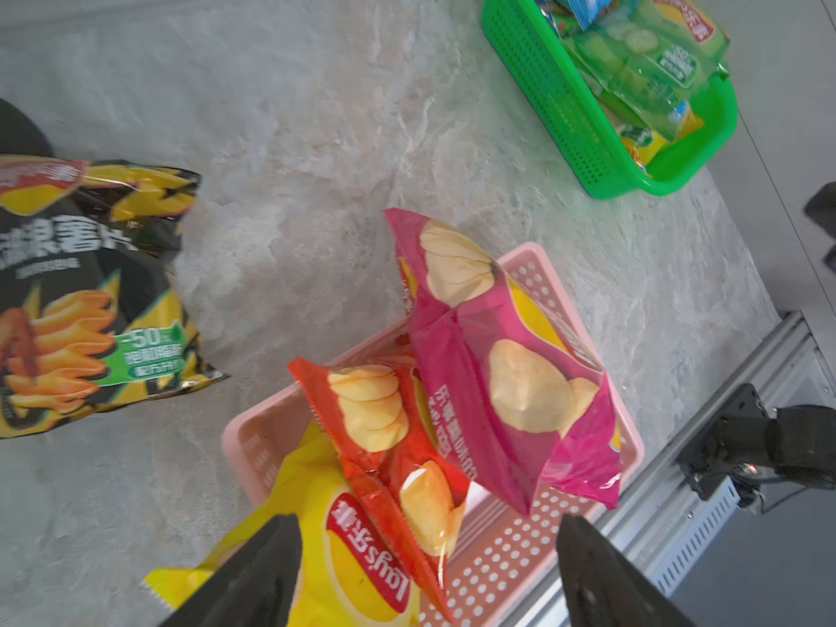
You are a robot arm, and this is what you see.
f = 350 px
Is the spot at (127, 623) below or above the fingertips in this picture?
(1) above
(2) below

2

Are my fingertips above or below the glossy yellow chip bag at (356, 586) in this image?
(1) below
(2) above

2

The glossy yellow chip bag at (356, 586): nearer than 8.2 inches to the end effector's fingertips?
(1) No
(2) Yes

2

